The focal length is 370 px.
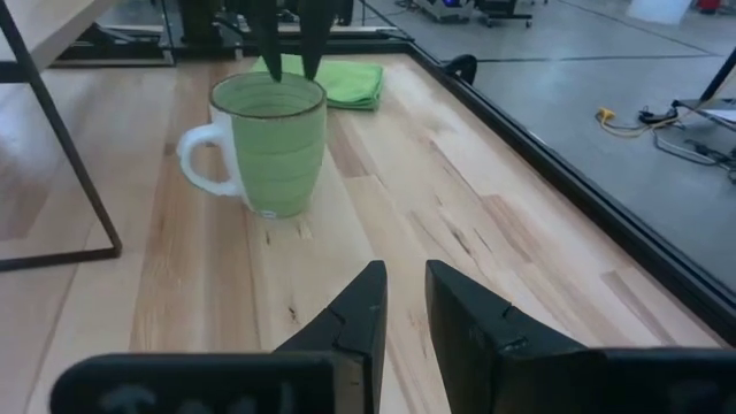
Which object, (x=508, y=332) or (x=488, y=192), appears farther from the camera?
(x=488, y=192)

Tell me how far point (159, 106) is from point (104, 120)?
6.4 centimetres

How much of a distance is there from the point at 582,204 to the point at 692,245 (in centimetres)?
184.6

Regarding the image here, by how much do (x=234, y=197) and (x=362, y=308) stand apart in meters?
0.305

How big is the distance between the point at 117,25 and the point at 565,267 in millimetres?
764

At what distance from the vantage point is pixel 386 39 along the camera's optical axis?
0.718m

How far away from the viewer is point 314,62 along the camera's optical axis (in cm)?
30.3

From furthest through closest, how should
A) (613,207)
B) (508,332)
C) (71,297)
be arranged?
(613,207) > (71,297) > (508,332)

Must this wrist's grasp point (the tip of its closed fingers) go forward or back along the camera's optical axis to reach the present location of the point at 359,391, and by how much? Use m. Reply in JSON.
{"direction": "back", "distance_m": 0.060}

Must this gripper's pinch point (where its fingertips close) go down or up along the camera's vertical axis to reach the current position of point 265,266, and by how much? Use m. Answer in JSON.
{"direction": "down", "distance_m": 0.026}

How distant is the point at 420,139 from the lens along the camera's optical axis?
0.463m

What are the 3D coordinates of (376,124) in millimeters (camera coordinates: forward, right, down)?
(485, 10, -109)

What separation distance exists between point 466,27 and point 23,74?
183.06 inches

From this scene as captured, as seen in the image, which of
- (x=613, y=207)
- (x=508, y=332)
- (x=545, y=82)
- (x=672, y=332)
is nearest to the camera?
(x=508, y=332)

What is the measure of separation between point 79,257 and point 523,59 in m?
3.931

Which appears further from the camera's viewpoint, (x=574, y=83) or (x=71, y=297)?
(x=574, y=83)

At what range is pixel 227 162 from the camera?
11.55 inches

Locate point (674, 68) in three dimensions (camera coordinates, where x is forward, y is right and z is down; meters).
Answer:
(3.592, 2.967, -1.363)

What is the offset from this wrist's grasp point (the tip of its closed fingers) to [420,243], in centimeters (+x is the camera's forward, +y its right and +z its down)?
(21.6, 3.4, 1.1)

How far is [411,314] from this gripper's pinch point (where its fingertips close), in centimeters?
17.0

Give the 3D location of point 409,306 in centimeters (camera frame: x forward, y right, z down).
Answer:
(27.4, 3.0, 7.2)

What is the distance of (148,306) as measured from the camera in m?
0.254

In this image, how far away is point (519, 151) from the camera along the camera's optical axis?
0.458 metres

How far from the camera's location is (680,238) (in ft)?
5.687

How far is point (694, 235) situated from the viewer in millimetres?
1757

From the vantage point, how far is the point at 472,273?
30.4cm

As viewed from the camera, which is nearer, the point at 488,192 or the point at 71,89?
the point at 488,192
